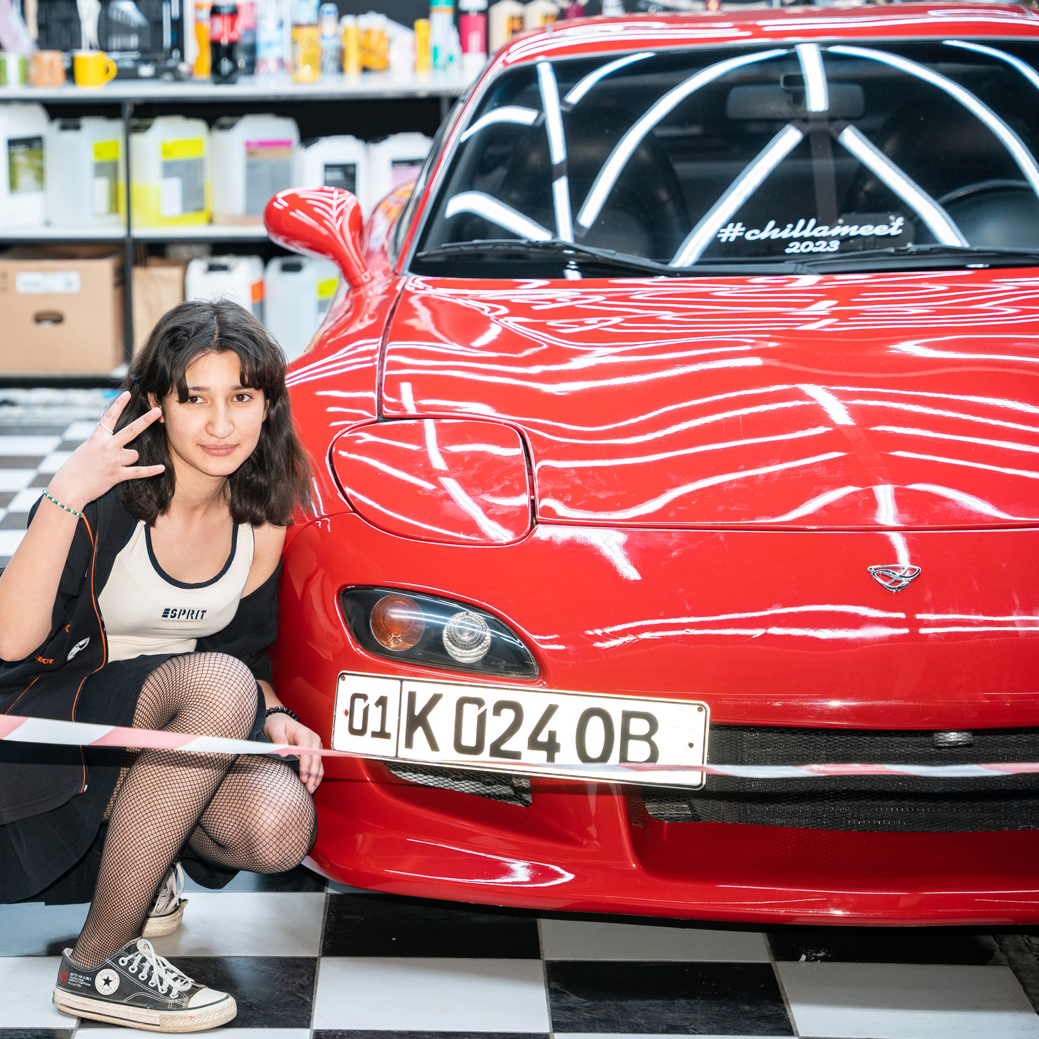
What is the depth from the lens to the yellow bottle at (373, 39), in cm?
1005.0
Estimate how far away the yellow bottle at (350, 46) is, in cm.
1000.0
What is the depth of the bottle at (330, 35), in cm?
1000.0
